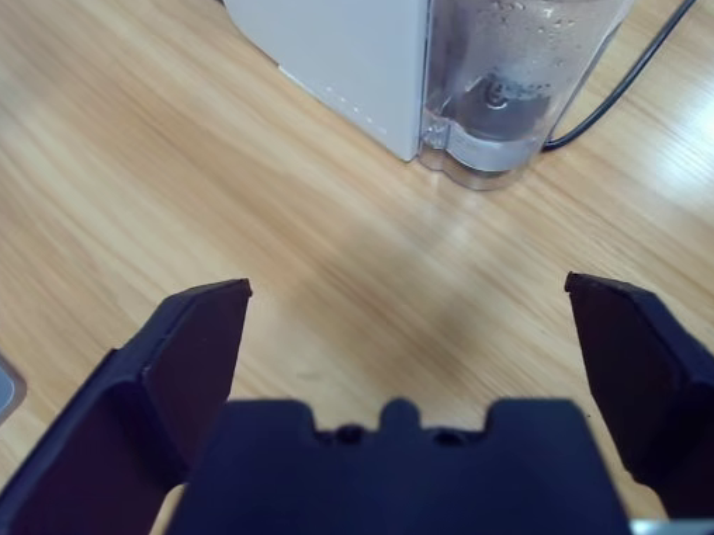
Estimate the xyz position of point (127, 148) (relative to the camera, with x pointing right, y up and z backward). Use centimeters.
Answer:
(-15.9, 8.3, -31.6)

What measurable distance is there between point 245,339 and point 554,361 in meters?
0.193

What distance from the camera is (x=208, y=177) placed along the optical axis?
303mm

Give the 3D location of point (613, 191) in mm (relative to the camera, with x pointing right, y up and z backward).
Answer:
(175, 52, -274)

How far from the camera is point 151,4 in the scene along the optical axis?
356mm

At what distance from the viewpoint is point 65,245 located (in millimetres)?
296

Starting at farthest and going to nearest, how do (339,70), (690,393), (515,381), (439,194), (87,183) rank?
(87,183), (439,194), (339,70), (515,381), (690,393)

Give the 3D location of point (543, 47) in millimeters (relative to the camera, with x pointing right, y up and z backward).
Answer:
(74, 88, -167)

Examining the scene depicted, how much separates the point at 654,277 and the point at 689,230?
43 mm

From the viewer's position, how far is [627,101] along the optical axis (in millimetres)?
294

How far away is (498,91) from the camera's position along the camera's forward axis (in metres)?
0.200

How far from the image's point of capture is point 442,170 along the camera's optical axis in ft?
0.940

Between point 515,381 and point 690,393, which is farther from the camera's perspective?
point 515,381

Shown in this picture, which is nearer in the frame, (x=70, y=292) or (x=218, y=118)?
(x=70, y=292)

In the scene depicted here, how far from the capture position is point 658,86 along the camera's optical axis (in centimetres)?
29.6

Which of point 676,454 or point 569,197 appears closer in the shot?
point 676,454

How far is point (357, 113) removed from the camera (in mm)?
288

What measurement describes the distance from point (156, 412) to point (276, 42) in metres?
0.285

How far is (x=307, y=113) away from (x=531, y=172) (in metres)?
0.164

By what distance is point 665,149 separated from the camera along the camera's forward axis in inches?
11.03

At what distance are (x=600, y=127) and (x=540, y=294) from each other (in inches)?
5.26

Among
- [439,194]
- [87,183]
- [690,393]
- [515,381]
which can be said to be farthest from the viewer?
[87,183]

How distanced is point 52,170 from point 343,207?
20.5 cm
